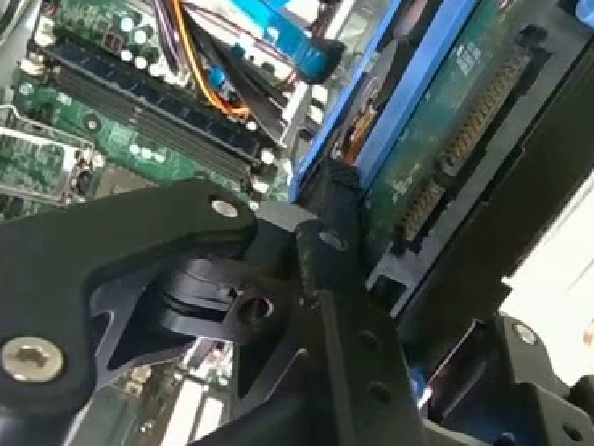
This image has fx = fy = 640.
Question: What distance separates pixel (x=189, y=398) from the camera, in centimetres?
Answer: Depth: 51.3 cm.

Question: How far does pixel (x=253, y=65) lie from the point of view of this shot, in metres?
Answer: Estimated at 0.355 m.

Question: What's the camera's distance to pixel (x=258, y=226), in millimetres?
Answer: That's 117 mm.

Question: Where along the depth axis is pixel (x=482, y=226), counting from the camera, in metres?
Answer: Roughly 0.109 m from the viewpoint.

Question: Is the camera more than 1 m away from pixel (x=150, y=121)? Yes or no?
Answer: No

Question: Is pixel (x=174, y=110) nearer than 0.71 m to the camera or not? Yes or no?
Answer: Yes

